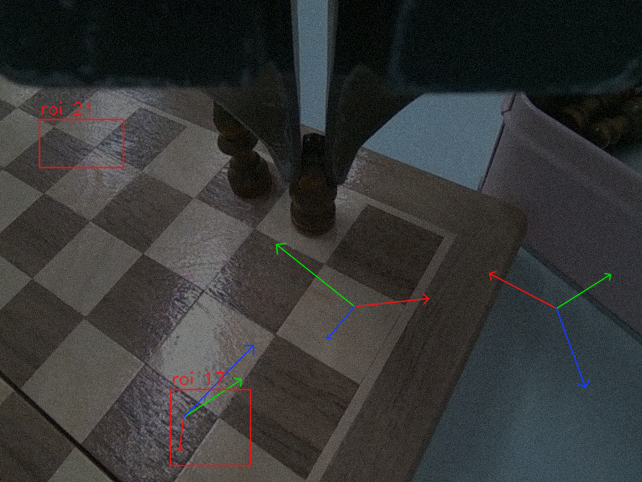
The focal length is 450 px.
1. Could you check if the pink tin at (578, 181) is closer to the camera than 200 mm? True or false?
True
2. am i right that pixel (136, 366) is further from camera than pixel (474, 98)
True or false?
False
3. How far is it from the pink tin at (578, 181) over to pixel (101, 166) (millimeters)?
181
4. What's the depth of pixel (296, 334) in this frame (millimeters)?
141
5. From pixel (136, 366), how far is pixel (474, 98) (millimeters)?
194
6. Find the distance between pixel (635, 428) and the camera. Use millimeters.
141
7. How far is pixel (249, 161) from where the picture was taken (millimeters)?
164
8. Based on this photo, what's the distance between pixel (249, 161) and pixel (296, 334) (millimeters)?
66
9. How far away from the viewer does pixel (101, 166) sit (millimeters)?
189
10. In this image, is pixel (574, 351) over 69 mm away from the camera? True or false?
True
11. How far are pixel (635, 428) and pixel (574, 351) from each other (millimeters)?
27
